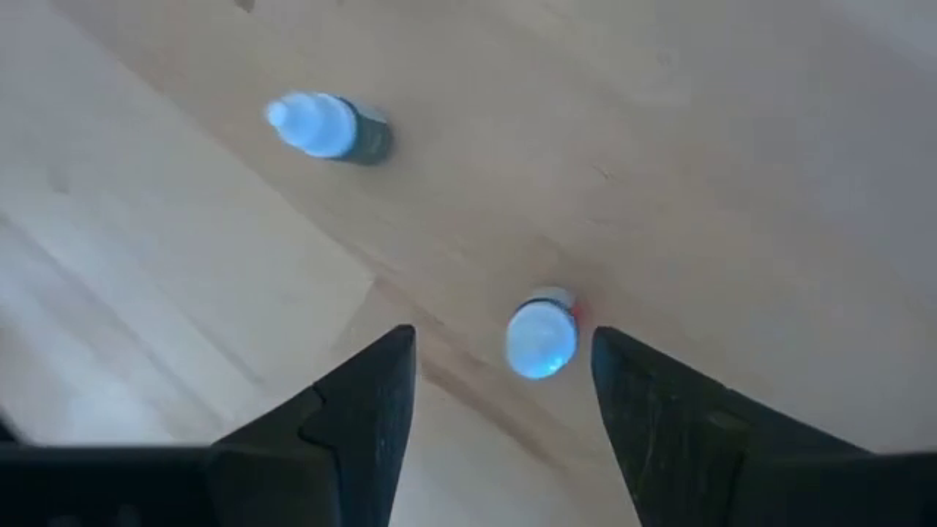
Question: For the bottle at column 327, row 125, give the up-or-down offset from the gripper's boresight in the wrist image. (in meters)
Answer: Should be 0.045 m up.

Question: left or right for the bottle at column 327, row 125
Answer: Left, that's it.

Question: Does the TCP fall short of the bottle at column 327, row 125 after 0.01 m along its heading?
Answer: yes

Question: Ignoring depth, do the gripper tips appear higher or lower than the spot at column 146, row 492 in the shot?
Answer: The gripper tips are higher in the shot.

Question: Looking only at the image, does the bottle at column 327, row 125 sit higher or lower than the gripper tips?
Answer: In the image, the bottle at column 327, row 125 appears higher than the gripper tips.

